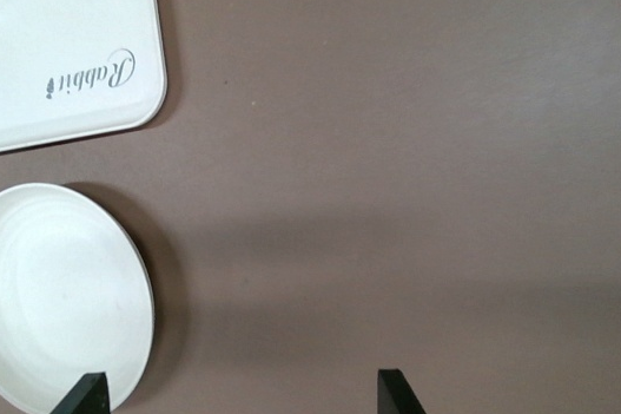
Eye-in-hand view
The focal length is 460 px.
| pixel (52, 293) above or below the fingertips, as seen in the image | Above. |
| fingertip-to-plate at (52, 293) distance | 289 mm. |
